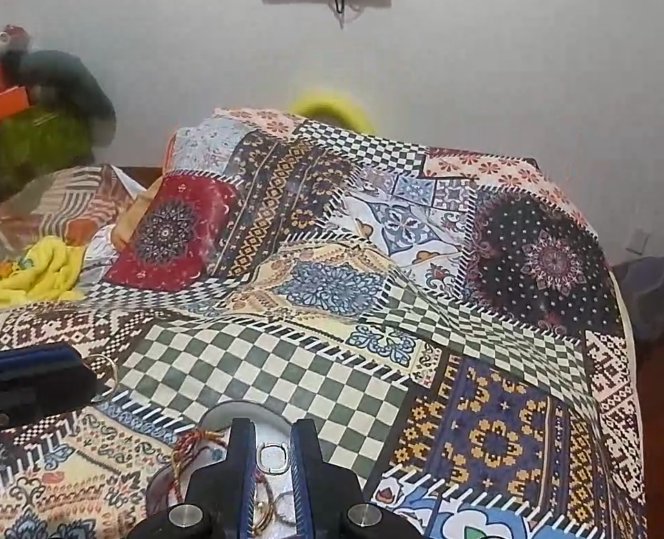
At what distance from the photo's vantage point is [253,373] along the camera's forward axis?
0.971ft

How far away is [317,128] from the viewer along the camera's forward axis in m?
0.799

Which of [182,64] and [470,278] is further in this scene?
[182,64]

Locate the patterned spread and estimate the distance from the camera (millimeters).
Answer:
(416, 355), 324 millimeters

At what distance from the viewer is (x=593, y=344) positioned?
0.475 meters

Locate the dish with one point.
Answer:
(234, 414)

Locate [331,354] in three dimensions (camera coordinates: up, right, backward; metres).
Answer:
(-0.063, 0.000, -0.312)

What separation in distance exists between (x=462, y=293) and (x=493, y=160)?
12.65 inches

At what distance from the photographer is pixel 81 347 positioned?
0.307m

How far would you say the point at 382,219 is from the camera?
0.604 m

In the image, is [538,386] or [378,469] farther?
[538,386]

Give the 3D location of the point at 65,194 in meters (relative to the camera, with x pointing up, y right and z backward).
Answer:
(0.224, -0.695, -0.968)

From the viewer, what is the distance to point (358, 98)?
53.30 inches

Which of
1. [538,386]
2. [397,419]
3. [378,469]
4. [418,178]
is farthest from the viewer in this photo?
[418,178]

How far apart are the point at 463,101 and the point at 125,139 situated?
1344 millimetres

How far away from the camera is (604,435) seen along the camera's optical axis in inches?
13.21

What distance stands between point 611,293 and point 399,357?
428mm

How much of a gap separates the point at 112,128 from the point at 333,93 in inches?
38.09

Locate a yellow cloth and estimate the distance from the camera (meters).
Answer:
(37, 276), 0.544 meters

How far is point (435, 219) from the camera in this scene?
666 mm

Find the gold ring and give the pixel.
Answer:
(105, 368)
